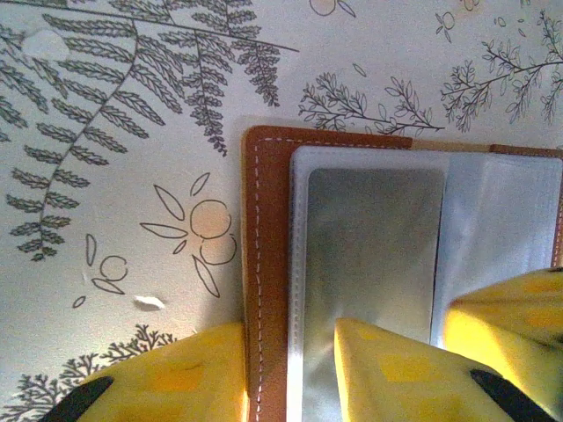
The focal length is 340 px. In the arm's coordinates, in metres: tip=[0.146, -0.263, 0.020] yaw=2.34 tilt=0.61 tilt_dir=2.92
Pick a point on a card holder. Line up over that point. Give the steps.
Card holder: pixel (268, 264)
Going straight down, the gripper lands at: (286, 332)
Offset right in the picture ≈ -0.005 m
Offset up in the picture ≈ 0.020 m
Picture right, in the arm's axes = (cos(yaw), sin(yaw)) = (cos(2.34), sin(2.34)) = (-0.696, 0.718)
Picture up, in the arm's axes = (-sin(yaw), cos(yaw)) = (-0.718, -0.696)
Move = offset right × picture right + offset up × picture up = -0.005 × (-0.696, 0.718) + 0.020 × (-0.718, -0.696) = (-0.011, -0.018) m
Target = tip + move = (0.146, -0.263) + (-0.011, -0.018) = (0.135, -0.281) m
Length of the move = √((-0.011)² + (-0.018)²) = 0.021 m
Lined up already (within 0.02 m)? 0.021 ≥ 0.02, so no
